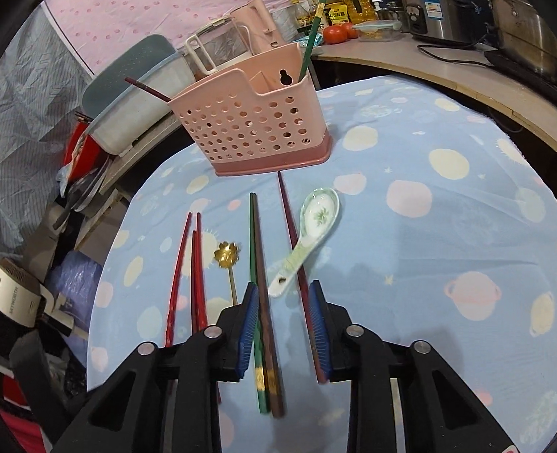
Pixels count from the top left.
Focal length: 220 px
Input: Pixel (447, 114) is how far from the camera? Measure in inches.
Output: 9.4 in
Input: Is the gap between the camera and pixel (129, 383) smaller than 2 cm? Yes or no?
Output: no
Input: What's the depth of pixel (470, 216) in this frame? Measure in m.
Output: 0.150 m
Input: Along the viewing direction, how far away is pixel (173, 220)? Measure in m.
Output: 0.323 m
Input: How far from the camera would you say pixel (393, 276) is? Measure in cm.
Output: 15.5 cm
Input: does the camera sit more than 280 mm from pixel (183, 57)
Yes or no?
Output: yes
